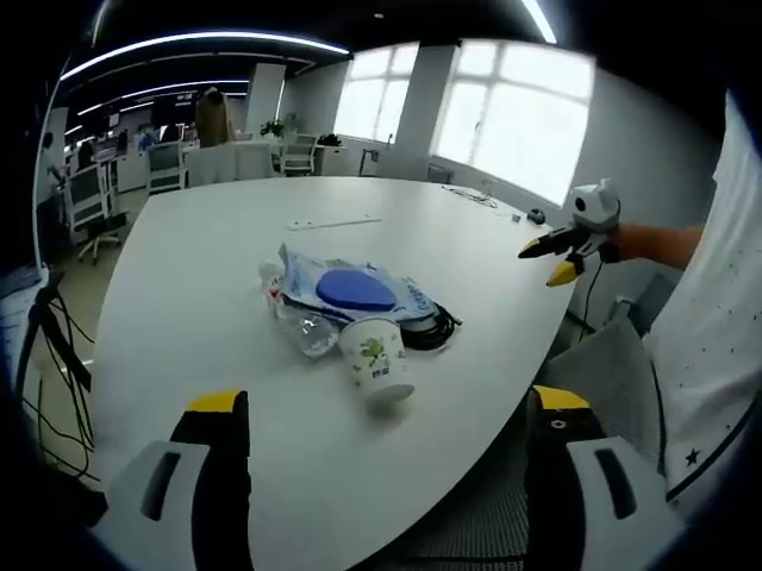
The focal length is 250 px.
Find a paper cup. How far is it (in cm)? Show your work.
Position in the image: (372, 345)
Opposite edges: (349, 368), (405, 354)
Apparent span = √((405 - 349)² + (368 - 354)²) = 58 px
True span ≈ 6.0 cm
Depth = focal length · true span / apparent span = 250 · 6.0 / 58 = 25.9 cm
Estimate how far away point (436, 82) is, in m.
2.379
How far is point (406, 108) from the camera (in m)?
2.827
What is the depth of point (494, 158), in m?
2.314
